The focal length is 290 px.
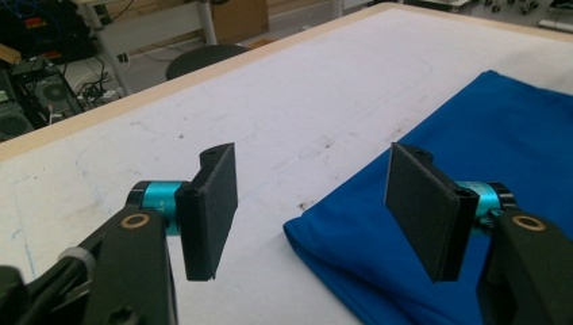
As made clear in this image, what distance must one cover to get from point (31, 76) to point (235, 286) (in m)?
1.557

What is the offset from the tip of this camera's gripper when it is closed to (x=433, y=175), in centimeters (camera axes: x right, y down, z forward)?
(3.3, -0.4, -2.9)

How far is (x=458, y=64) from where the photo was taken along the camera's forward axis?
39.6 centimetres

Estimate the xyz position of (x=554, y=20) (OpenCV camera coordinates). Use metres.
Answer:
(1.946, -1.027, 2.123)

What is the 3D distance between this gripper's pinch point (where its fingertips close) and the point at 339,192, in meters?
0.121

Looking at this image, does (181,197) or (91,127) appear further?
(91,127)

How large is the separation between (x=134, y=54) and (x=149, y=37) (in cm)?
68.9

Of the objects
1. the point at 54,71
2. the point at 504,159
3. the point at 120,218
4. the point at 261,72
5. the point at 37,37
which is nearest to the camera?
the point at 120,218

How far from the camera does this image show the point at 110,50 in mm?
1468

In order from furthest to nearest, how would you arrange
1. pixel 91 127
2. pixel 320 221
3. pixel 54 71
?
1. pixel 54 71
2. pixel 91 127
3. pixel 320 221

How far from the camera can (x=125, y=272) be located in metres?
0.056

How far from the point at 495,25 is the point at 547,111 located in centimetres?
28.8

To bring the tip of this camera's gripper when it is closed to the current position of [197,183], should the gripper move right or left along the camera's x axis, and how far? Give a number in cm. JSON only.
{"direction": "left", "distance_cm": 3.5}

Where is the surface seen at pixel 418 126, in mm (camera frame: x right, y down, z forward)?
(129, -35, 288)

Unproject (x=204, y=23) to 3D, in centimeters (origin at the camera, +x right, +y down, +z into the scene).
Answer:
(-48.8, -82.4, 173.6)

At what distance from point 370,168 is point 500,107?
0.173 metres

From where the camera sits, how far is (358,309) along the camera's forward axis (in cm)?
16.8

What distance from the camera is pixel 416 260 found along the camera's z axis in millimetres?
186

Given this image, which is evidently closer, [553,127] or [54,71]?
[553,127]

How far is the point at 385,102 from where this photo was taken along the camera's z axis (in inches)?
13.14

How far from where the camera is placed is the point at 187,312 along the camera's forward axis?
0.574 feet

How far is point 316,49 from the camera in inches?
18.01

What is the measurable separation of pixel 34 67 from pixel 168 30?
65.4cm

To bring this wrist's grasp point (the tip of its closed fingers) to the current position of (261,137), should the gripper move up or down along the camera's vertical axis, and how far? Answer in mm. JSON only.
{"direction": "up", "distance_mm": 33}

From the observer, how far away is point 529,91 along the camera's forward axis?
0.320m

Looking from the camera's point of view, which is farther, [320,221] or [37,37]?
[37,37]

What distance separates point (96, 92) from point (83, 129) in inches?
64.33
